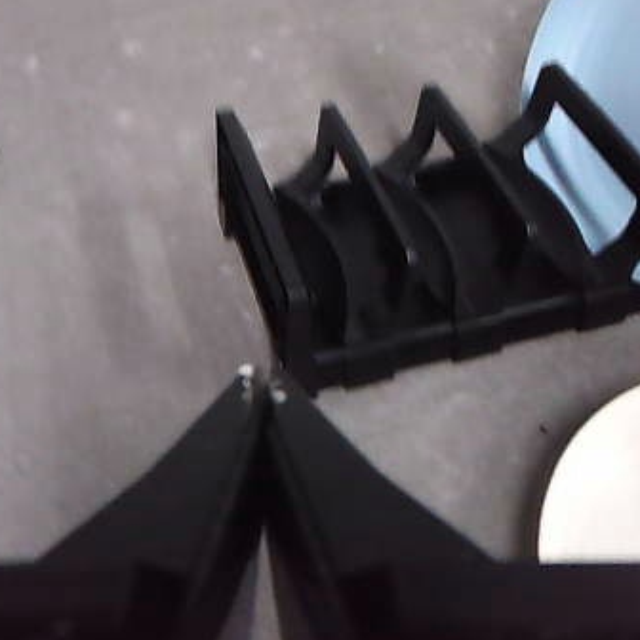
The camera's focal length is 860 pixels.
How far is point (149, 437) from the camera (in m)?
0.377
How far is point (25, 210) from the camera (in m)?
0.475
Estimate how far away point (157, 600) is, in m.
0.063
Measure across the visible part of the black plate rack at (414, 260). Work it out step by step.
True span ≈ 13.2 cm
Opposite edges: (429, 86), (493, 348)
Apparent span = sqrt((493 - 429)^2 + (348 - 86)^2) = 270 px
